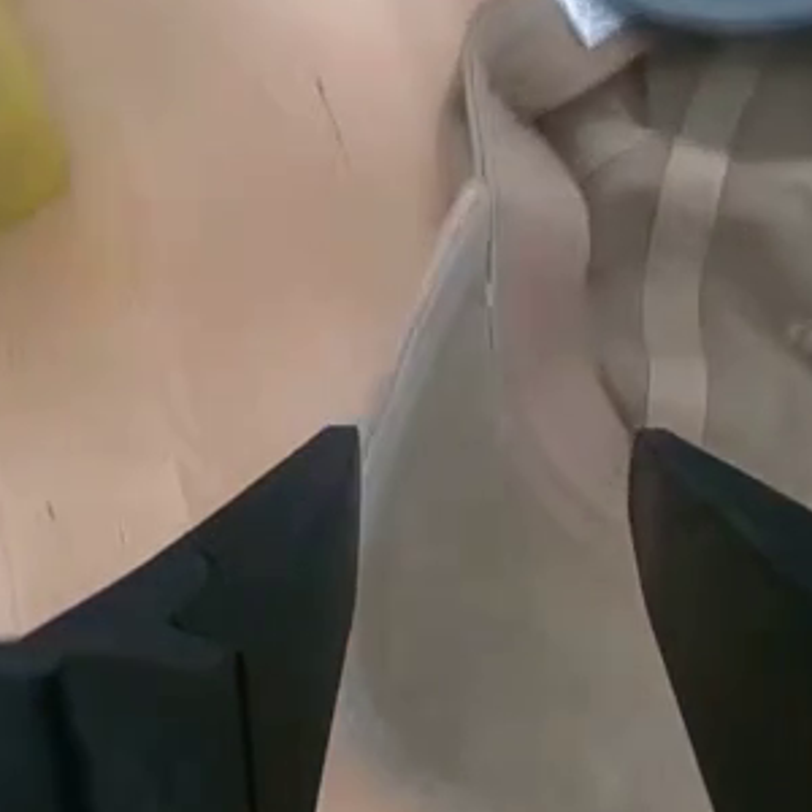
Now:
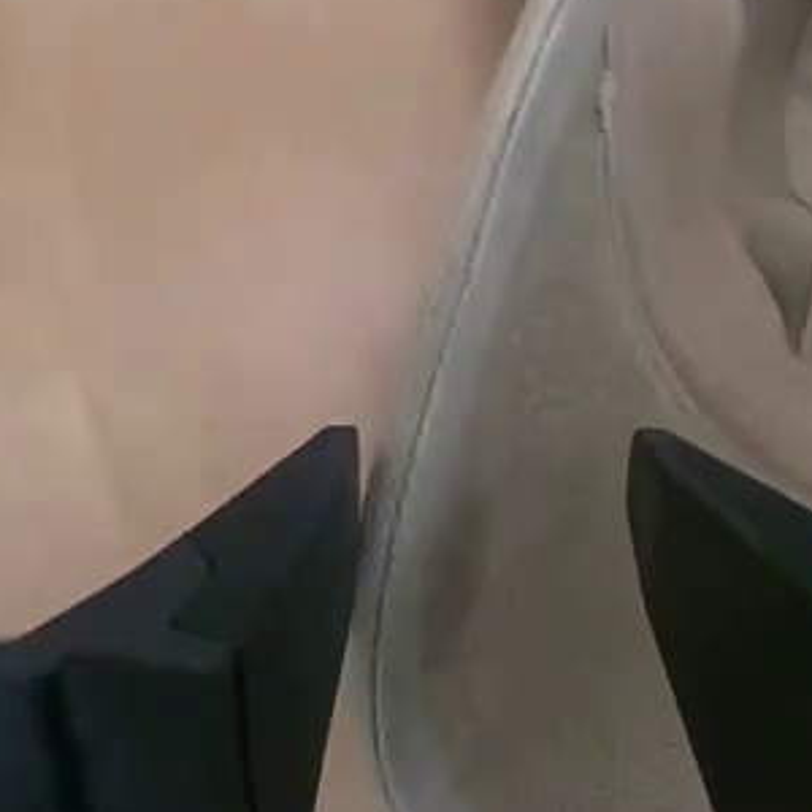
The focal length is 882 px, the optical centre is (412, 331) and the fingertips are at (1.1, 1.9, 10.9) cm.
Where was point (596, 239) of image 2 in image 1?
[483, 377]
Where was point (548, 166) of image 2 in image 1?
[448, 328]
